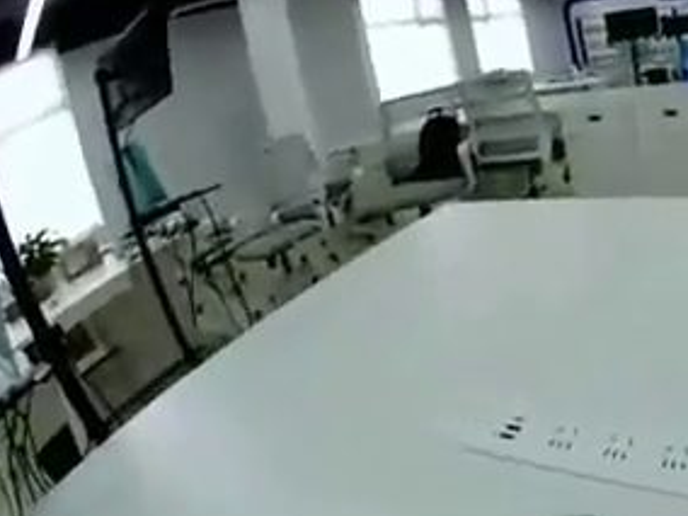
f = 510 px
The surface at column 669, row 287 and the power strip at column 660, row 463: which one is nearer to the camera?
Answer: The power strip at column 660, row 463.
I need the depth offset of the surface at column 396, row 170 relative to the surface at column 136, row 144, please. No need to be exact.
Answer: 120 cm.
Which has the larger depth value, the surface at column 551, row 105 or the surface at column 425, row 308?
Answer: The surface at column 551, row 105.
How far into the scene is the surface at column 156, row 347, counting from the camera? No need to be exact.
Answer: 302 cm.
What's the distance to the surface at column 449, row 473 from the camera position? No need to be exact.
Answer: 34 cm.
